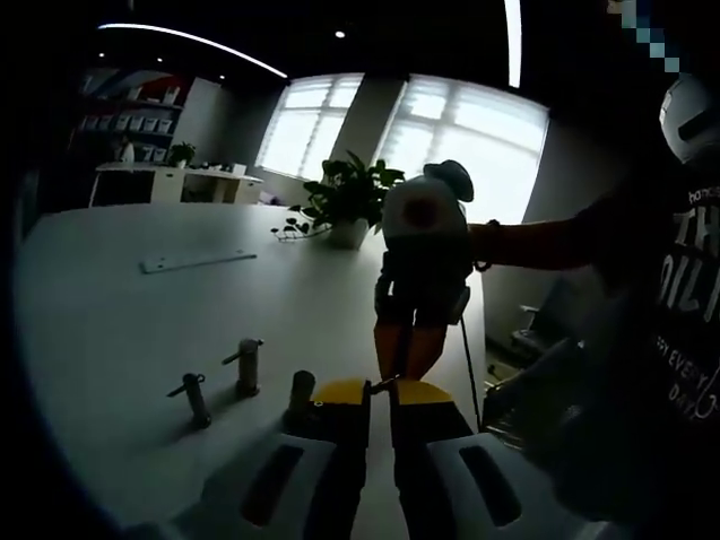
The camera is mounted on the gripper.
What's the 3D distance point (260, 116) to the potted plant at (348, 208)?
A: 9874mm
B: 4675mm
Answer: B
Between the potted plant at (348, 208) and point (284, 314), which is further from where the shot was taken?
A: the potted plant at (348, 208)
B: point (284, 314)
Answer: A
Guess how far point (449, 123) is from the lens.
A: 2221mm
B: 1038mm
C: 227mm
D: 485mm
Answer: A
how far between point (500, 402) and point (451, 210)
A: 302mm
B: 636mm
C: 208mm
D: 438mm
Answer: A
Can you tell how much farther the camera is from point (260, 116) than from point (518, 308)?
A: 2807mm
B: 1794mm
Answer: B
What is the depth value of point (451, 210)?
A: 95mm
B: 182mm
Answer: B
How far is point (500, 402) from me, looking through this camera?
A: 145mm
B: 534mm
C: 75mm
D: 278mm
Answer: D
